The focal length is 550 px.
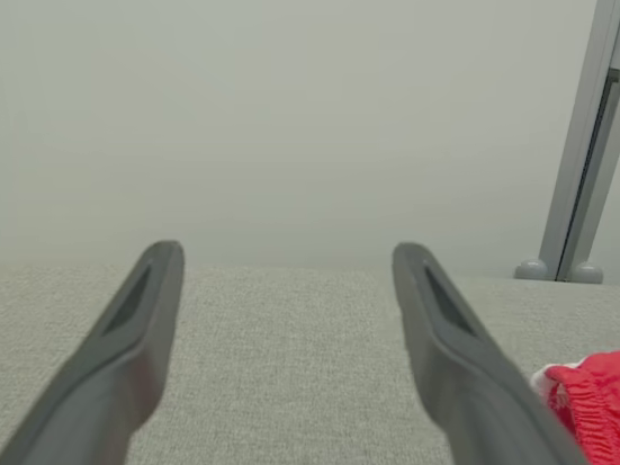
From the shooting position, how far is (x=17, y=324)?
0.363m

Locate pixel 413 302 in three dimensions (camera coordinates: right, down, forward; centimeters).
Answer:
(1.7, 1.2, 9.2)

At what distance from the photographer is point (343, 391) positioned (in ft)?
0.994

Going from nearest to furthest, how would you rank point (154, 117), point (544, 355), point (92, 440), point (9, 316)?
point (92, 440) → point (544, 355) → point (9, 316) → point (154, 117)

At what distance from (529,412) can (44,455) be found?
2.29 inches

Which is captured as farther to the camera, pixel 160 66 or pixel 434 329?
pixel 160 66

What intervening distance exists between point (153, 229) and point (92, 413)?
0.723m

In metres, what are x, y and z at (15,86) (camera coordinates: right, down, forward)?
(-0.381, -0.189, 0.696)

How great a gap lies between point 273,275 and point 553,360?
0.673 ft

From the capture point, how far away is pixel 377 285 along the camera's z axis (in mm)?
421

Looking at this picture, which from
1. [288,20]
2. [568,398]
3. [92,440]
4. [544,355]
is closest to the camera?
[92,440]

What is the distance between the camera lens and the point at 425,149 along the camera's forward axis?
0.681m

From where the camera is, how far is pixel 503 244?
727 mm

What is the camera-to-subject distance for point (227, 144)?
2.307 feet

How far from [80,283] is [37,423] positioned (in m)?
0.387

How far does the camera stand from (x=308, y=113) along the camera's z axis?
26.57 inches

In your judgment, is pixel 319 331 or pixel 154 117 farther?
pixel 154 117

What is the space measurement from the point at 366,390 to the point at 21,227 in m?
0.663

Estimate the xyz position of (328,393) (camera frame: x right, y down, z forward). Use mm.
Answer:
(9, 87, 301)

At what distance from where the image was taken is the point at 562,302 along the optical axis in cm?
40.5

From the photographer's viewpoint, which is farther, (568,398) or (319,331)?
(319,331)

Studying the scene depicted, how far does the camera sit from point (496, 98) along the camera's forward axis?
2.125 feet

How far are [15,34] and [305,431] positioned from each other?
63.6 centimetres
